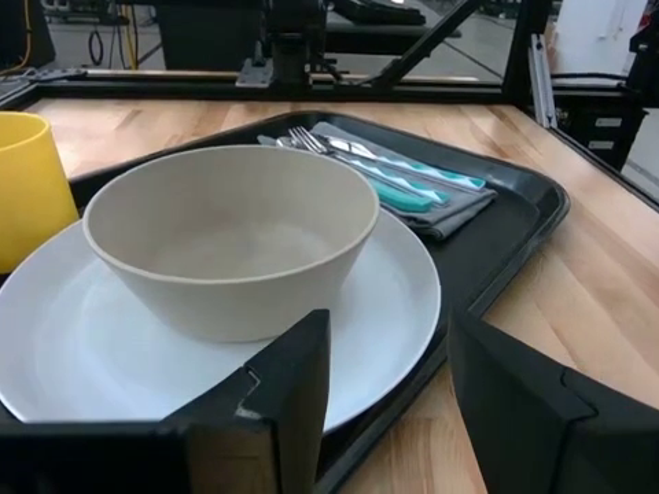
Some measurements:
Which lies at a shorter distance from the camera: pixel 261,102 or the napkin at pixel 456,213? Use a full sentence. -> In this photo, of pixel 261,102 and the napkin at pixel 456,213, the one closer to the camera is the napkin at pixel 456,213.
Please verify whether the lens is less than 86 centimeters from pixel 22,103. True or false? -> true
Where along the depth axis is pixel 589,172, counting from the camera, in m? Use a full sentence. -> The distance between the lens and pixel 589,172 is 0.508 meters.
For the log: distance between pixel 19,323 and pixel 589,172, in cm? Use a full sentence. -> Measured in 3D, the distance from pixel 19,323 to pixel 589,172 is 55.7 centimeters.
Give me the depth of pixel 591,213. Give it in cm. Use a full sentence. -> Pixel 591,213 appears at a camera distance of 42.5 centimeters.
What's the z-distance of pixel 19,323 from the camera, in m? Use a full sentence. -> The distance from the camera to pixel 19,323 is 0.248 meters.
